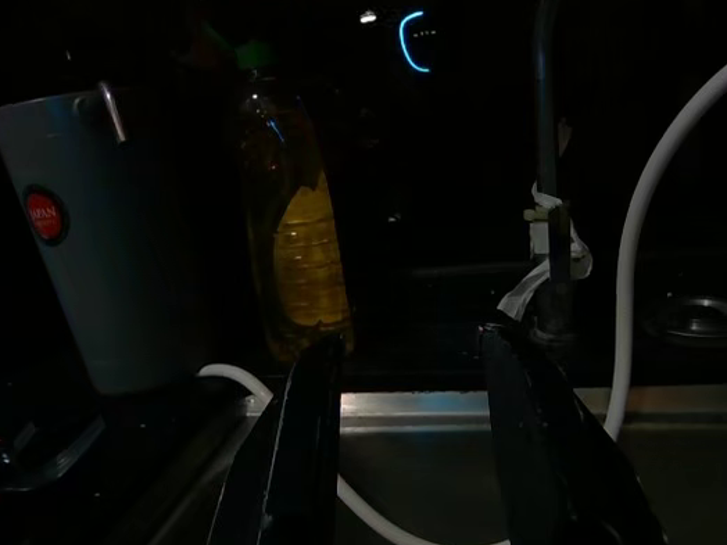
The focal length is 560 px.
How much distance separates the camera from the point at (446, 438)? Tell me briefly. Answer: The scene depth at the point at (446, 438) is 41.2cm.
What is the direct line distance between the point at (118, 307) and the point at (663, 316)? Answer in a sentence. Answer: The point at (663, 316) lies at a distance from the point at (118, 307) of about 42.3cm.
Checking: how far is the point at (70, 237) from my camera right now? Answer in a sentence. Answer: The distance between the camera and the point at (70, 237) comes out to 41.7cm.
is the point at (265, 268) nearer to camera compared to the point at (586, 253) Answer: No.
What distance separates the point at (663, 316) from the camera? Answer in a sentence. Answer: From the look of it, the point at (663, 316) is 42.4cm from the camera.
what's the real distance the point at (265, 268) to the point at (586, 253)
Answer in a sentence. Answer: Taking depth into account, the point at (265, 268) and the point at (586, 253) are 25.6cm apart.
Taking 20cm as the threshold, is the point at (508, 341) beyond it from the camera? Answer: No.
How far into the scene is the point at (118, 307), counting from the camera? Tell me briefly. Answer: Measured from the camera, the point at (118, 307) is 43.5cm away.
